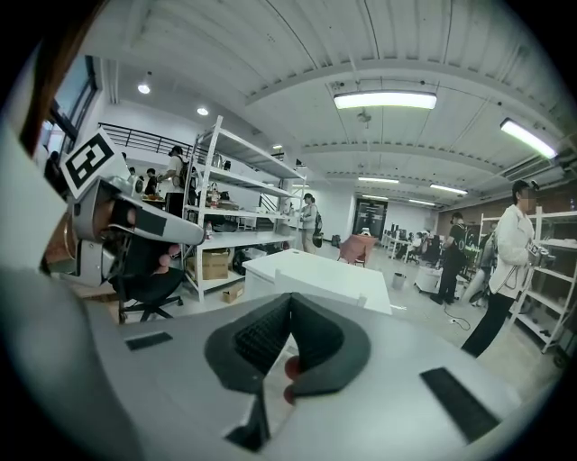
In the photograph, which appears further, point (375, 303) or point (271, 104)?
point (271, 104)

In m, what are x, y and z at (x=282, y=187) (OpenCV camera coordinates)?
(-0.158, -0.882, 3.116)

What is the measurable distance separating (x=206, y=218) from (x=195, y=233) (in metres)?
3.365

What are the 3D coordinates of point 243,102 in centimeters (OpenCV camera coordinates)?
(-73.6, -199.3, 167.5)

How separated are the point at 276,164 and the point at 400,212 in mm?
5105

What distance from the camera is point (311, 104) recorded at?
1.841 meters

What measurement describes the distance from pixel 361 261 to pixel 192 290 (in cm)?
292.7

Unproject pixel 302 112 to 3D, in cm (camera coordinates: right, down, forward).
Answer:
(24.6, -210.2, 209.8)

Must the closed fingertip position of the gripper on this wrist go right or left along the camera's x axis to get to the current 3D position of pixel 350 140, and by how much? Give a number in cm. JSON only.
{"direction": "right", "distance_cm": 141.8}

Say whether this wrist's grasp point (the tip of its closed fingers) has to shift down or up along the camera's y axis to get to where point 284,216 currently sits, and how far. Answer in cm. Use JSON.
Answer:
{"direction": "up", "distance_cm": 20.5}

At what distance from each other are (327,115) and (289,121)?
0.798 metres

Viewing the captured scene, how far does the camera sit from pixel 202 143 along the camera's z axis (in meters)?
1.426

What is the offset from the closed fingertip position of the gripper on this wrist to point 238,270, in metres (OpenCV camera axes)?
(-0.689, 0.572, 1.626)

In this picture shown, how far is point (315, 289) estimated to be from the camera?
49.1 cm

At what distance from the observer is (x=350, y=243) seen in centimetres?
262.5

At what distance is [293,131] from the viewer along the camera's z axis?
2.806 meters

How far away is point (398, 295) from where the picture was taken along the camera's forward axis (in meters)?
1.868

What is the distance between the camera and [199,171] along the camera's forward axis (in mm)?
1264

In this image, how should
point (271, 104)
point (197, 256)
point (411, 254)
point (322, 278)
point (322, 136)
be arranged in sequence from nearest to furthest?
point (322, 278) < point (197, 256) < point (271, 104) < point (322, 136) < point (411, 254)

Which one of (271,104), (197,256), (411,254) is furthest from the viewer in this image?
(411,254)

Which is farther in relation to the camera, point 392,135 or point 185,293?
point 392,135

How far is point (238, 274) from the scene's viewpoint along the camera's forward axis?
173.6 centimetres

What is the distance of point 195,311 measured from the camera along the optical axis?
1.097m

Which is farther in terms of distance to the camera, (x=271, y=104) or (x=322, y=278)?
(x=271, y=104)

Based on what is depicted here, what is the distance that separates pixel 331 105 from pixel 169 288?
10.271 ft

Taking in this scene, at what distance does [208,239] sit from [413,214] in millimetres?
6296

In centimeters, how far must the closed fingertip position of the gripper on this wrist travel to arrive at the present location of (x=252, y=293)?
85.5
